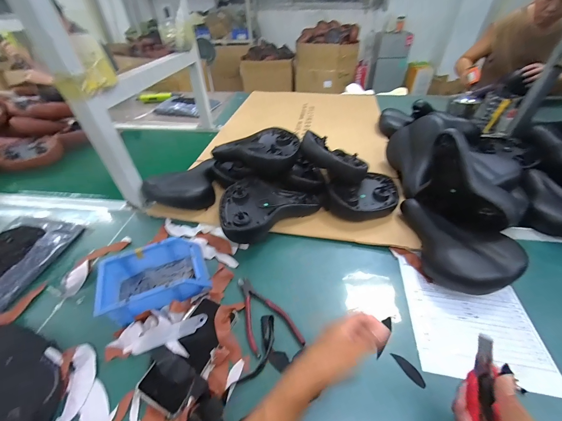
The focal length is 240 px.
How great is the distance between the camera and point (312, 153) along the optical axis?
599 mm

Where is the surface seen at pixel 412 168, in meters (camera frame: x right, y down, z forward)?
(0.371, -0.119, 0.679)

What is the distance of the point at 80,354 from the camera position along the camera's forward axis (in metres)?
0.398

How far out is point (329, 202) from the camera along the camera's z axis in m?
0.618

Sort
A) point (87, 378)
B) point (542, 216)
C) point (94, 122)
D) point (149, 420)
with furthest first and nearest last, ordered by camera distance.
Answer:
1. point (542, 216)
2. point (94, 122)
3. point (87, 378)
4. point (149, 420)

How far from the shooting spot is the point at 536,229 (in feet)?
1.941

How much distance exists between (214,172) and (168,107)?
76.7cm

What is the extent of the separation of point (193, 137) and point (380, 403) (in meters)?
1.111

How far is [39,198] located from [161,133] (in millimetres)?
480

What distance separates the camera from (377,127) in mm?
986

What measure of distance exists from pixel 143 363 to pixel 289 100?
131.0cm

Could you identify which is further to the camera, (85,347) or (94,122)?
(94,122)

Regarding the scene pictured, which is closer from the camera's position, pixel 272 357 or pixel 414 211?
pixel 272 357

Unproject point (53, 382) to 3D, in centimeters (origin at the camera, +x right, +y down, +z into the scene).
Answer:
(-35.2, 26.6, 37.0)

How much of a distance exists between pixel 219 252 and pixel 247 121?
2.524 ft

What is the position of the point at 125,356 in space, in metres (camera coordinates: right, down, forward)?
(-0.258, 0.243, 0.398)

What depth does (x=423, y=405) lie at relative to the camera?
1.165 ft

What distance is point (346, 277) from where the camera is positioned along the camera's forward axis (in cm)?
53.7

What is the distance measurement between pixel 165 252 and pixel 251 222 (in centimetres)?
19.3

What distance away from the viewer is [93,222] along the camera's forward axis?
25.93 inches

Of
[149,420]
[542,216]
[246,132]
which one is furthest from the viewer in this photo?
[246,132]

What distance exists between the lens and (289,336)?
0.419m

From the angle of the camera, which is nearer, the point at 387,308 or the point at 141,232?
the point at 387,308
